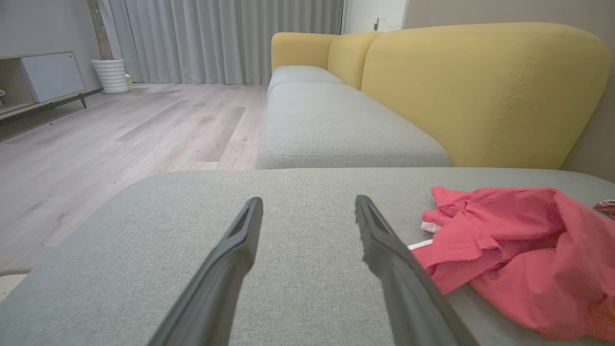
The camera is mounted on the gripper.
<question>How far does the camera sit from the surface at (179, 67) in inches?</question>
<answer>131</answer>
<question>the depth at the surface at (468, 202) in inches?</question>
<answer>11</answer>
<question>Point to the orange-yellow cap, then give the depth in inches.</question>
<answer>not in view</answer>
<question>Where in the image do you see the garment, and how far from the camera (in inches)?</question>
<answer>(510, 249), 9 inches</answer>
